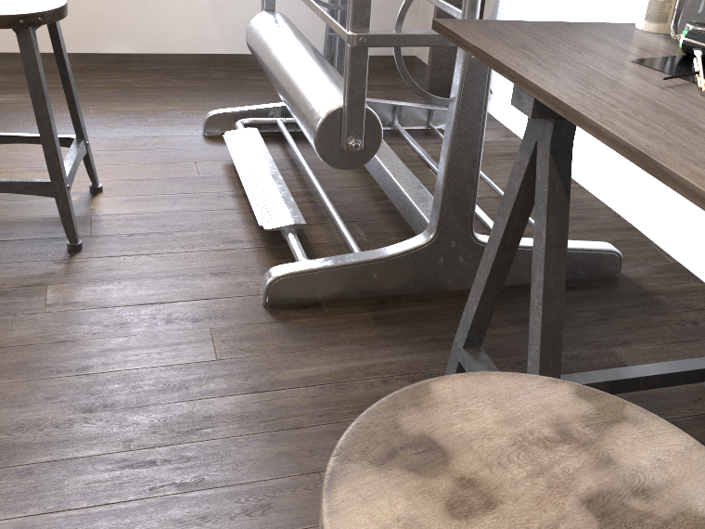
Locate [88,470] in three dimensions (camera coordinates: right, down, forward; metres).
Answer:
(-0.40, 0.32, 1.28)

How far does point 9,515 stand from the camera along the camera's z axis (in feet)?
3.91

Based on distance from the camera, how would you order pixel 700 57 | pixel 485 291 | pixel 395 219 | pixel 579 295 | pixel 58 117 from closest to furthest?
pixel 700 57 → pixel 485 291 → pixel 579 295 → pixel 395 219 → pixel 58 117

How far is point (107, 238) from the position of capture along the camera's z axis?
76.6 inches

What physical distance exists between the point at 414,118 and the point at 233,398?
5.19ft

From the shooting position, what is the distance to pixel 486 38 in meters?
1.15

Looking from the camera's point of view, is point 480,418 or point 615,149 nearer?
point 480,418

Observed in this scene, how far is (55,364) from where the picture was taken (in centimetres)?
151

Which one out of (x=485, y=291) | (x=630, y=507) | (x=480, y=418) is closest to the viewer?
(x=630, y=507)

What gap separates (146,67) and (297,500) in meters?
2.37

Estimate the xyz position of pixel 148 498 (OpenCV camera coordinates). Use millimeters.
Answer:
(-301, 347, 1238)

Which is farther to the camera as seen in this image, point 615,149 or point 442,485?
point 615,149

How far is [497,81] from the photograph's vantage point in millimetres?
2947

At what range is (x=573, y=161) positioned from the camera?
2.50m

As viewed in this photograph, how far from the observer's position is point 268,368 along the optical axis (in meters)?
1.54

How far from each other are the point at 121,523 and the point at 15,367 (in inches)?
17.7

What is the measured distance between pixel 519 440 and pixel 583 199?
1862 mm

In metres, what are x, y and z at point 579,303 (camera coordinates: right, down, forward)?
(0.51, 0.09, 1.84)

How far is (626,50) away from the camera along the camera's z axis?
1156mm

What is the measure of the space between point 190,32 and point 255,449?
246 cm

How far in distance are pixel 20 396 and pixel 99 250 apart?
21.1 inches

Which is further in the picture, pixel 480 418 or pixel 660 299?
pixel 660 299

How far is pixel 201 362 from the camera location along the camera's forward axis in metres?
1.55
